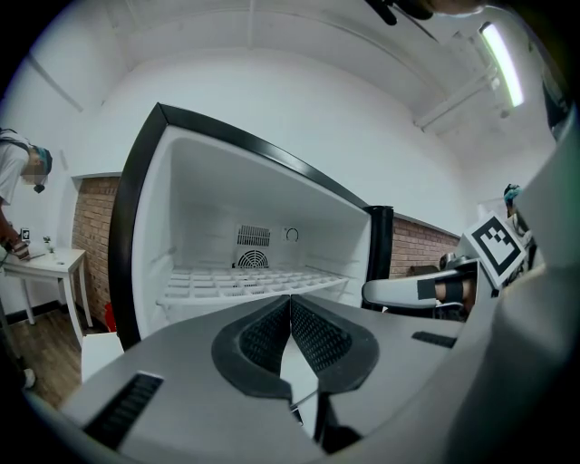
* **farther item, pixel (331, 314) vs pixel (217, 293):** pixel (217, 293)
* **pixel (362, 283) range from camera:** 281 millimetres
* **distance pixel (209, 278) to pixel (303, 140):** 876 millimetres
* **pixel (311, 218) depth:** 351 millimetres
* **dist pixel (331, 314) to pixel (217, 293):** 137 millimetres
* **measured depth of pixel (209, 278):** 196 millimetres
